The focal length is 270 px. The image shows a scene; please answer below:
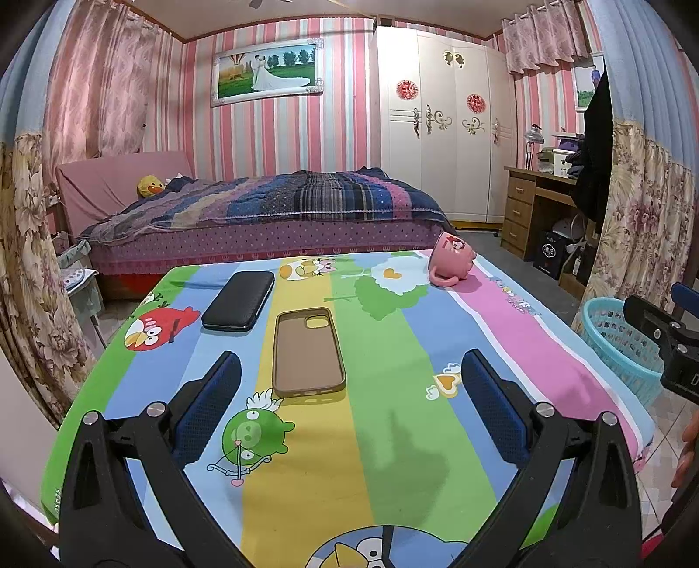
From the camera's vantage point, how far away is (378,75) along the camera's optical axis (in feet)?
6.927

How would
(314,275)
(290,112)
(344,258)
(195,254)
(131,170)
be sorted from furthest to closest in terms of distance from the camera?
(290,112), (131,170), (195,254), (344,258), (314,275)

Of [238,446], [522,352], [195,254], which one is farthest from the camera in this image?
[195,254]

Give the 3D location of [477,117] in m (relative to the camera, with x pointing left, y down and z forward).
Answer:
(-1.311, -1.638, 2.180)

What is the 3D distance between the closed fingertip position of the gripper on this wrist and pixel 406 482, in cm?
13.4

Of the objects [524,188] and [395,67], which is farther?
[395,67]

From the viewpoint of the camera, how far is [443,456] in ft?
0.584

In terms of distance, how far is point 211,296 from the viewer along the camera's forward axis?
420 millimetres

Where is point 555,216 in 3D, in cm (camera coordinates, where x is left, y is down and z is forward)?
(-167.1, -49.9, 168.1)

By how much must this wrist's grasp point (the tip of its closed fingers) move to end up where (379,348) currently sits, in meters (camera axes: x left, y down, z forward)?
(-0.036, 0.048, 0.180)

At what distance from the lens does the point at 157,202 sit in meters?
1.528

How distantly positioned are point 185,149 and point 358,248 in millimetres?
2851

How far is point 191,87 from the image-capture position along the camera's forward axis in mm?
2235

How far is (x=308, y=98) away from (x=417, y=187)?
5.228 ft

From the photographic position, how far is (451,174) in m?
2.422

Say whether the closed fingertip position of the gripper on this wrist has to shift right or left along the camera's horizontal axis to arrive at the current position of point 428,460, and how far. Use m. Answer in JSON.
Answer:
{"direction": "right", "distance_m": 0.065}

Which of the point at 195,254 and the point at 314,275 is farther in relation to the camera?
the point at 195,254

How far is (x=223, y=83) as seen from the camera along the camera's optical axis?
229.3 centimetres

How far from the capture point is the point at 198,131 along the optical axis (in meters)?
2.516

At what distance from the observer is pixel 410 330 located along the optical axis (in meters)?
0.341

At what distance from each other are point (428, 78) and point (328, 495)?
9.514 ft

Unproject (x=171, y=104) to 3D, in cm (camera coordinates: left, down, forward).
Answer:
(207.6, -202.4, 214.4)

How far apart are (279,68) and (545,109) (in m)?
2.874

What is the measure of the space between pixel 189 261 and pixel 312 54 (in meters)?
2.714

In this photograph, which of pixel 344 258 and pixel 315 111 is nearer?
pixel 344 258

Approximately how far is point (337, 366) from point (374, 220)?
95.5 cm

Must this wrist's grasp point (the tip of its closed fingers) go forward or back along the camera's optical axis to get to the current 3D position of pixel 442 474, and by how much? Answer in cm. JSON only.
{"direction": "forward", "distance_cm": 3.3}
